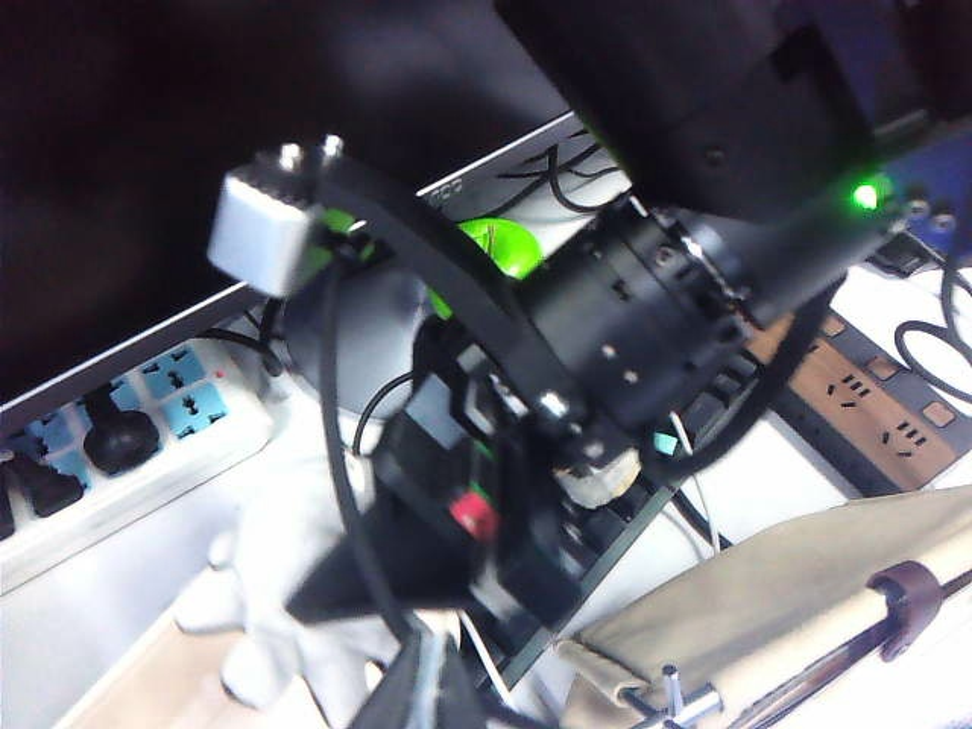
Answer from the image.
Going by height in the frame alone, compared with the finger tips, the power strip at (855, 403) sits higher.
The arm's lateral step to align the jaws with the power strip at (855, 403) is 23 cm to the right.
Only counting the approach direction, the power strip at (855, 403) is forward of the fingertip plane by 30 cm.
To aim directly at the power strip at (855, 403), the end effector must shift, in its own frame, down.
